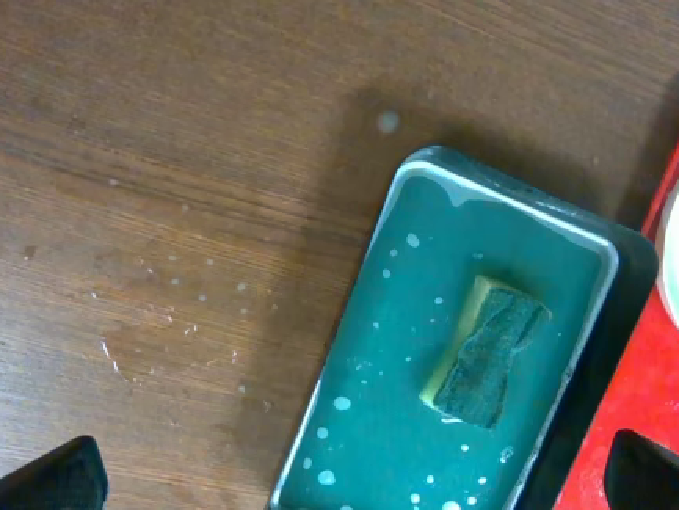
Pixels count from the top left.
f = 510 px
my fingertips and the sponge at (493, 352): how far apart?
26.7 cm.
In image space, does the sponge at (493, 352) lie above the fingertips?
Yes.
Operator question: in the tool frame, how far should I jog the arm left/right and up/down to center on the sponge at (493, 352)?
9.1 cm to the right, then 12.3 cm down.
